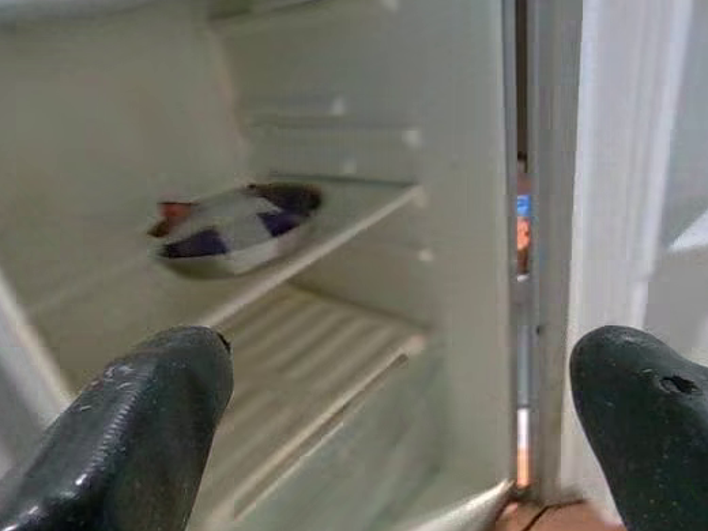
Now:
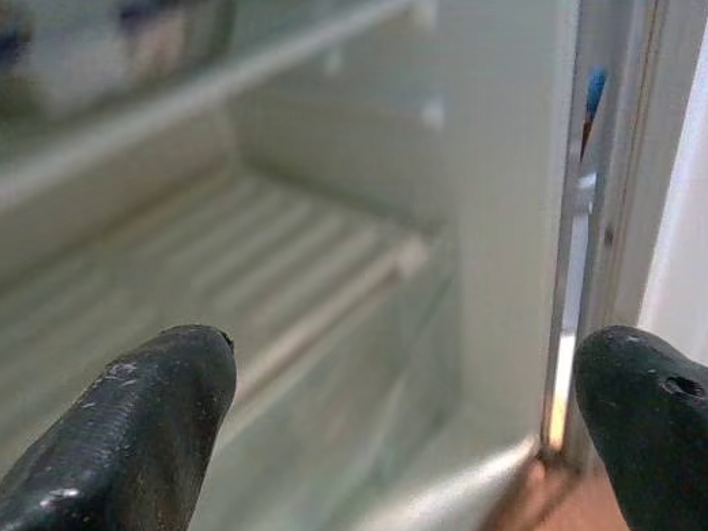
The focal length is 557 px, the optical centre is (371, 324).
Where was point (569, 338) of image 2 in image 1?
[523, 401]
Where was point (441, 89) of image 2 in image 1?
[427, 242]
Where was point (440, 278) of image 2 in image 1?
[431, 362]
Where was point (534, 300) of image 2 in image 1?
[496, 375]
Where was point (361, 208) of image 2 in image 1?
[376, 316]
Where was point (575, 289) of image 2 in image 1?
[522, 368]
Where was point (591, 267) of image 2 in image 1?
[530, 353]
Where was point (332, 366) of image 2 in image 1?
[360, 424]
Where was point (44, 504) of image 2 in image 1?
on the gripper
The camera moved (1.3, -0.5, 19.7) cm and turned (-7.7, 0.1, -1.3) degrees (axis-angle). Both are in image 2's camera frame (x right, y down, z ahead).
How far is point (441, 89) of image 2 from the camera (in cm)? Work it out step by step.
In image 1: (427, 242)
Lens distortion: small
Corrected for the turn = (427, 242) rotated by (7.7, -0.1, 1.3) degrees = (430, 165)
Shift in y = 165 - 89 = 76 px
Pixels from centre = 165 - 324 = -159 px
Depth = (focal length × move down - pixels from centre × move ahead) / shift = (557 × (-0.5) - (-159) × 19.7) / 76 = (-278.5 - (-3132.3)) / 76 = 2853.8 / 76 = 37.6 cm
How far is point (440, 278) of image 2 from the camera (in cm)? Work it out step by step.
In image 1: (431, 362)
Lens distortion: small
Corrected for the turn = (431, 362) rotated by (7.7, -0.1, 1.3) degrees = (430, 288)
Shift in x = 430 - 440 = -10 px
Pixels from centre = 430 - 371 = 59 px
Depth = (focal length × move right - pixels from centre × move ahead) / shift = (557 × 1.3 - 59 × 19.7) / (-10) = (724.1 - 1162.3) / (-10) = -438.2 / (-10) = 43.8 cm
